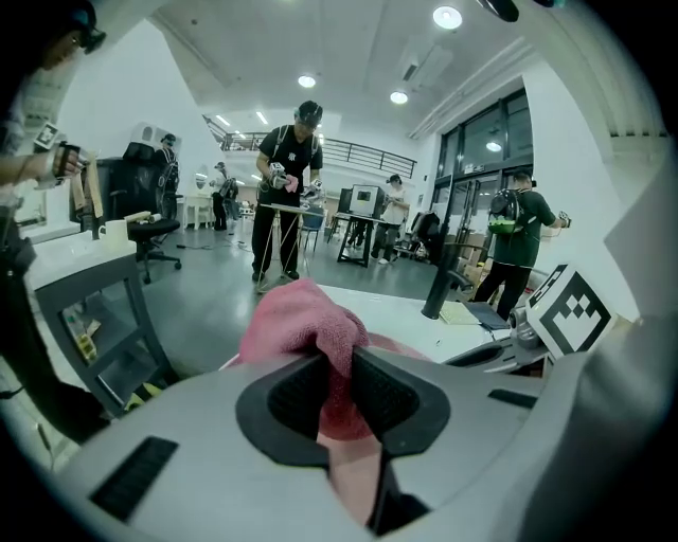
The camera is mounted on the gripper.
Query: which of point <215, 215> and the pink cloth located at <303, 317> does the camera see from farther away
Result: point <215, 215>
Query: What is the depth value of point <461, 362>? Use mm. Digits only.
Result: 152
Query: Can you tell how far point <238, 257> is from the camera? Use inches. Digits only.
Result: 71.6
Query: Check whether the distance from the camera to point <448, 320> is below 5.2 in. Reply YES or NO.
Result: NO
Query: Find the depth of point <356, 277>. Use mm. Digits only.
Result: 2044
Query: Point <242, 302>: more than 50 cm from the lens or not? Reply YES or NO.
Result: YES
